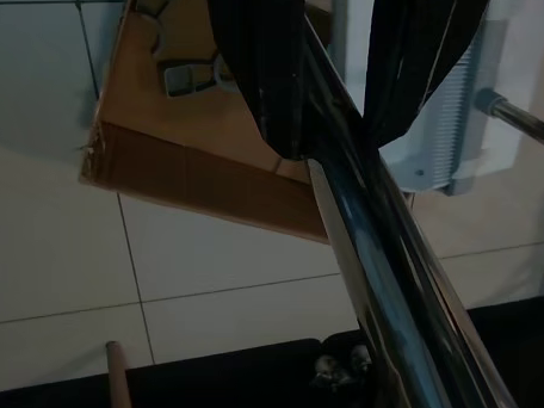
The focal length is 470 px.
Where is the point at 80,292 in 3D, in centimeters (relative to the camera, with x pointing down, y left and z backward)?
(15.7, 34.2, -84.8)

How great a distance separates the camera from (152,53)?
25.67 inches

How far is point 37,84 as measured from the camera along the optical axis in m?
0.654

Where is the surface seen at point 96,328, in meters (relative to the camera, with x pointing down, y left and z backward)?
(0.234, 0.333, -0.898)

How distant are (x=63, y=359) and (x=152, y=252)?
301 millimetres

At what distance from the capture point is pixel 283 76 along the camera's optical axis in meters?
0.080

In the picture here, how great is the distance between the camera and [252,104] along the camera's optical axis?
93 millimetres

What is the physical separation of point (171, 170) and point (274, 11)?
0.606 meters

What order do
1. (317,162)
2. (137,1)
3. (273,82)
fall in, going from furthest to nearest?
(137,1)
(317,162)
(273,82)

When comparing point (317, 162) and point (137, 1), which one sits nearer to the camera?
point (317, 162)

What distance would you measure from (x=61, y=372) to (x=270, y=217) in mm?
583

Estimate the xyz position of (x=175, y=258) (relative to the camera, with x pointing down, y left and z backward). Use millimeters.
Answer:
(96, 174, -852)

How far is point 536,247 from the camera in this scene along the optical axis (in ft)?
3.409

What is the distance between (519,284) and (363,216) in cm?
116.9

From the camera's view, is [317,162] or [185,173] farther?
[185,173]

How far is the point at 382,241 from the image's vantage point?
9.1cm

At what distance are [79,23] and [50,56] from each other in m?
0.061

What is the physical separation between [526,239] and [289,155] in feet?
3.508

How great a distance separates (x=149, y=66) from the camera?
66.1 centimetres

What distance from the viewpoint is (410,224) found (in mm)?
93

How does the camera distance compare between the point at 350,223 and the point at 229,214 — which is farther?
the point at 229,214

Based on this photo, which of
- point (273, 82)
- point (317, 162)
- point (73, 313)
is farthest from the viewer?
point (73, 313)

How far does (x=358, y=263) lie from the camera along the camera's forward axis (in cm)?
9.4
